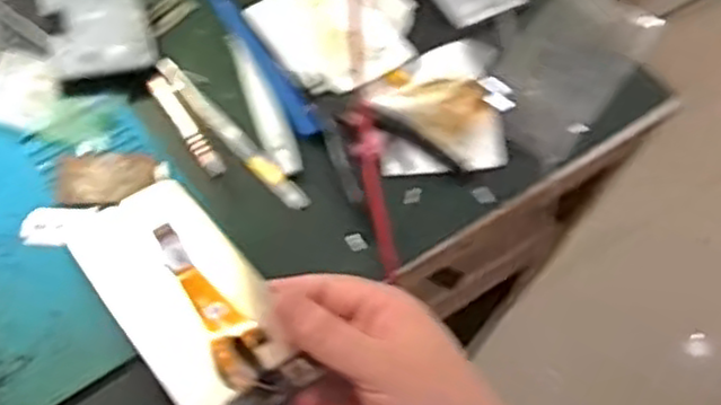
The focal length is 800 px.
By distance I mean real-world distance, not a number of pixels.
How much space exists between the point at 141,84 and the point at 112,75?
0.065 feet

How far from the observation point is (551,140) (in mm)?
522

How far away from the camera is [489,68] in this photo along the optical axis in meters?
0.55

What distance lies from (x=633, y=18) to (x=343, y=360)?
0.37 m

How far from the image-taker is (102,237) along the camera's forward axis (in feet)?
1.46

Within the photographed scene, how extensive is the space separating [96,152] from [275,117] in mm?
114

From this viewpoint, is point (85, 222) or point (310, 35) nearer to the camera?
point (85, 222)

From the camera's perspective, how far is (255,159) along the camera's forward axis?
49.8cm

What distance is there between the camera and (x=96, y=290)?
42.3 cm

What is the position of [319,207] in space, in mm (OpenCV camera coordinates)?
(-27, 2, 486)

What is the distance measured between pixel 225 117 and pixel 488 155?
167mm

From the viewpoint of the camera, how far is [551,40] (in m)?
0.58

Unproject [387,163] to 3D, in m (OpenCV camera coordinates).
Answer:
(0.014, -0.025, 0.503)

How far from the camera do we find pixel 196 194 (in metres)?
0.47

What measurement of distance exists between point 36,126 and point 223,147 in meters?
0.12

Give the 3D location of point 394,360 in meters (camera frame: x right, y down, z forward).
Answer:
(0.014, 0.073, 0.382)

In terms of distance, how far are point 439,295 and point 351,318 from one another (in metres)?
0.23

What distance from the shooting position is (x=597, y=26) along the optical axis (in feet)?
1.96

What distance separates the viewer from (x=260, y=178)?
0.49 m
